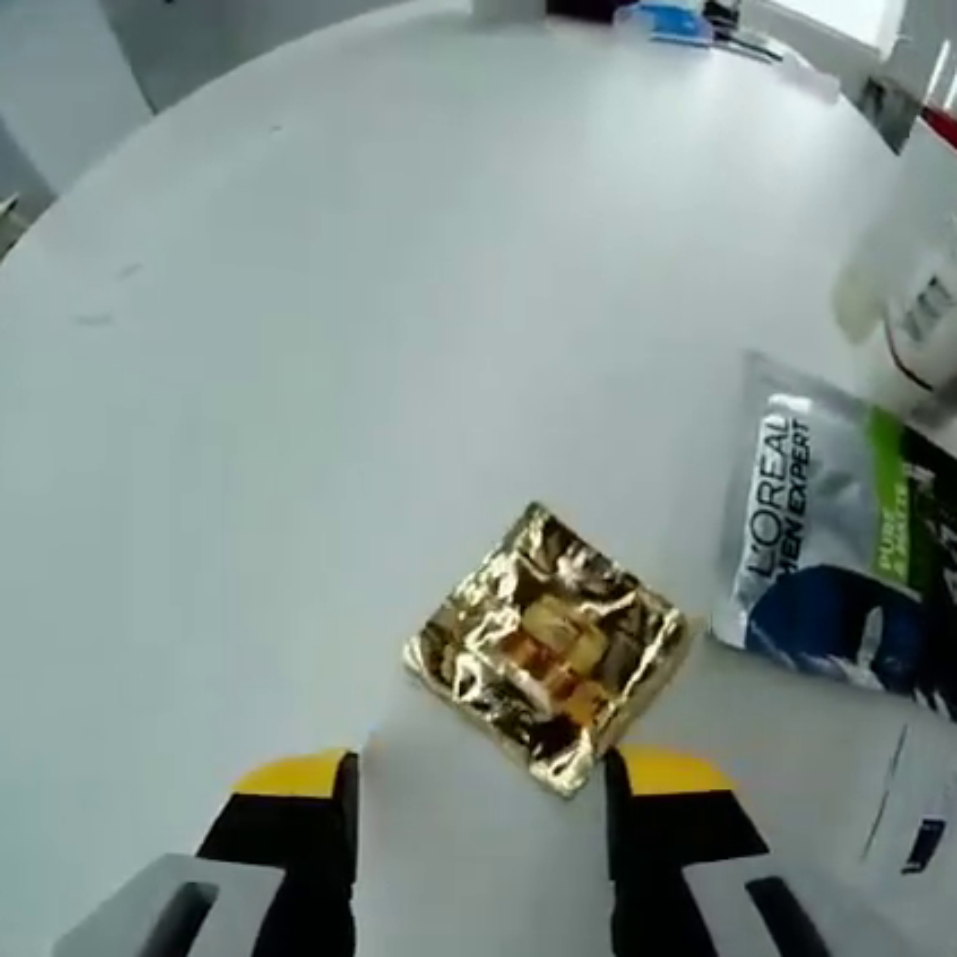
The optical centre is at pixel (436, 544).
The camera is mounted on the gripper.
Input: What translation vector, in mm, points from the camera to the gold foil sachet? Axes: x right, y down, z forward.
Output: (23, 35, 130)
